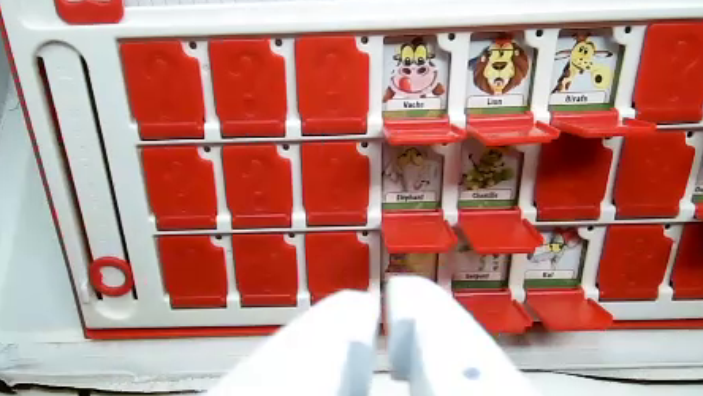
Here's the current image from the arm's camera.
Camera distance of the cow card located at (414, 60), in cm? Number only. 20.6
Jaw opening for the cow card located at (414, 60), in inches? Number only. 0.9
